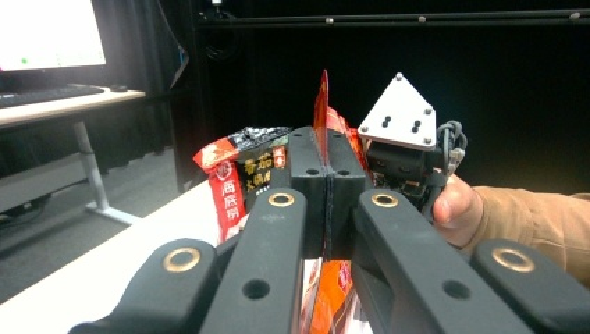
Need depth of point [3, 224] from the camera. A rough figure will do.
It's about 171 centimetres away.
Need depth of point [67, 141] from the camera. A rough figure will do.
It's about 193 centimetres away.
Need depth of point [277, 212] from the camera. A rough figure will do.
It's about 7 centimetres away.
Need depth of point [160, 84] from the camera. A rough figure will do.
It's about 252 centimetres away.
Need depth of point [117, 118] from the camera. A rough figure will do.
It's about 228 centimetres away.
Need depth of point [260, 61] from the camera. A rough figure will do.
It's about 135 centimetres away.
